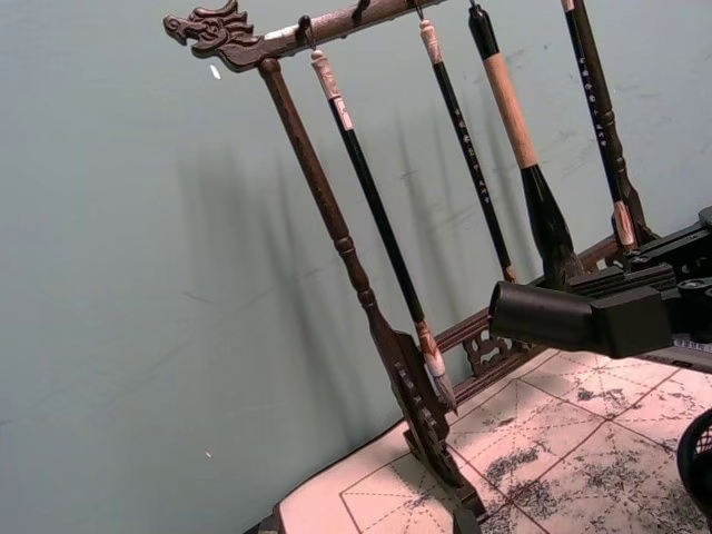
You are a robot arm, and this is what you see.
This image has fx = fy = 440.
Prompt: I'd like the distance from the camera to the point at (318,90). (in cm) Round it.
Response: Approximately 36 cm.

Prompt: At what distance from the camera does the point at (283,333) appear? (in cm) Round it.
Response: About 38 cm.

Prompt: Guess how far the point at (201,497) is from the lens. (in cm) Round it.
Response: Approximately 37 cm.

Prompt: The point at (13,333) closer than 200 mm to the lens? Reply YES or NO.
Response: NO

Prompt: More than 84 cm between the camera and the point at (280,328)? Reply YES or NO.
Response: NO

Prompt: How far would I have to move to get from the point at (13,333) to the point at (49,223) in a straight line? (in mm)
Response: roughly 82 mm

